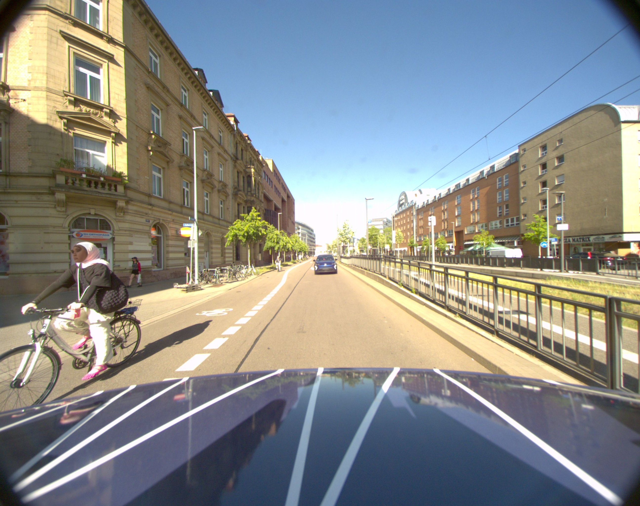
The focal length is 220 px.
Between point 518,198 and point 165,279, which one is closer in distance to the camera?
point 165,279

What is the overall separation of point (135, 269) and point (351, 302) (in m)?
11.2

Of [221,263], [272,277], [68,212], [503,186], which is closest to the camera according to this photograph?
[68,212]

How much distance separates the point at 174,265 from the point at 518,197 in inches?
2038

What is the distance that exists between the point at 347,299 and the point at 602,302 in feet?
25.4

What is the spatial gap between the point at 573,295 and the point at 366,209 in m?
9.81

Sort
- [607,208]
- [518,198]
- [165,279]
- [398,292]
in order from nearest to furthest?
[398,292] < [165,279] < [607,208] < [518,198]

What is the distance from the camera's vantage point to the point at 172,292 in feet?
35.3

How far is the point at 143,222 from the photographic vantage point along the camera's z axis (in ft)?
42.4

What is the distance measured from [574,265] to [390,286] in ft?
39.2

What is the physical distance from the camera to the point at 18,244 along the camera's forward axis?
9.78 meters

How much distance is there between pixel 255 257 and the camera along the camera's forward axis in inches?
1311

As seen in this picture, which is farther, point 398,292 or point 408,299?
point 398,292

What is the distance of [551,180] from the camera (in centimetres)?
3293

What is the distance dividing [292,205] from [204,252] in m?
54.7

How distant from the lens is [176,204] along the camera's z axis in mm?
15865

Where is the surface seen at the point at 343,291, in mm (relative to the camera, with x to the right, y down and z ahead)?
(970, 1587, 9806)

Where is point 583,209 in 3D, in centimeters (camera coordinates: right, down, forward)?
(3378, -587, 2900)

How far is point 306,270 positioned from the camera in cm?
2454

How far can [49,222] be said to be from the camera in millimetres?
9928

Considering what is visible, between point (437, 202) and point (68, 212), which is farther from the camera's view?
point (437, 202)

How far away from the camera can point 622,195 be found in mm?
25222

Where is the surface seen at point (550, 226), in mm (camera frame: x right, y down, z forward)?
(27289, -3398, 26742)
